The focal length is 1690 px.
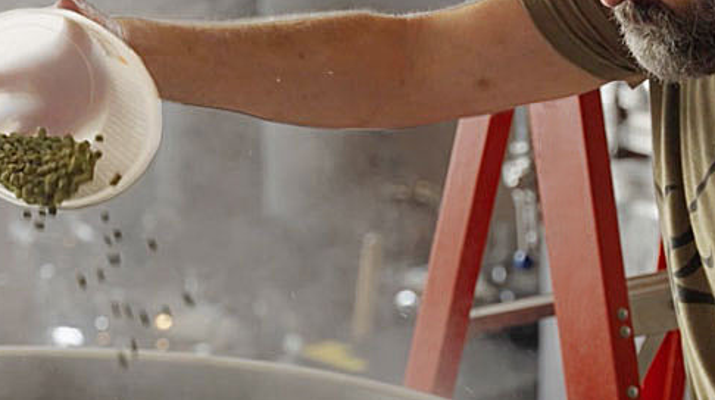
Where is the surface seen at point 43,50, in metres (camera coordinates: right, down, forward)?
(-0.29, -0.14, 1.61)

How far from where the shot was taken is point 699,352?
170 cm

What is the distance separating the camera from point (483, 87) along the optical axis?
6.00ft

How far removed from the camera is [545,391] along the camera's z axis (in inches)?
130

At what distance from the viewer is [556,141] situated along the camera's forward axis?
6.28 ft

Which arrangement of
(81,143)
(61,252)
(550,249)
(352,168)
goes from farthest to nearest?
1. (352,168)
2. (61,252)
3. (550,249)
4. (81,143)

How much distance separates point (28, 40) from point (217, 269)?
289cm

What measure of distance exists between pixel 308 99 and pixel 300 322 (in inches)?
100

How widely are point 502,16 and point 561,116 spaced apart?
0.15 m

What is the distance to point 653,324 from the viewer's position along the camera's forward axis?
2073 millimetres

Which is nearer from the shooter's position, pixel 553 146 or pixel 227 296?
pixel 553 146

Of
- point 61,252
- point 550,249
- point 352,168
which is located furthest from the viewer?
point 352,168

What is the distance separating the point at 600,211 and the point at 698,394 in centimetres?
24

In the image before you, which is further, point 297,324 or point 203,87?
point 297,324

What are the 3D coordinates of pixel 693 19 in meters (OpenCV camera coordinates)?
(0.30, -0.16, 1.52)

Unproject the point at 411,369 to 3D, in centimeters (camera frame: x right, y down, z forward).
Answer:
(7, 22, 216)

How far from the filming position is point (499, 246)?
409 cm

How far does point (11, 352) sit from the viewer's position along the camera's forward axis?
6.97 ft

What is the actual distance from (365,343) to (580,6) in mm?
2449

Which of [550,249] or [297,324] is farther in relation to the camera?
[297,324]

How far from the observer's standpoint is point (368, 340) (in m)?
4.17

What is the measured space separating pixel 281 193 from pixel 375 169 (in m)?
0.34

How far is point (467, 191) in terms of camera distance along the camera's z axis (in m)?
2.06
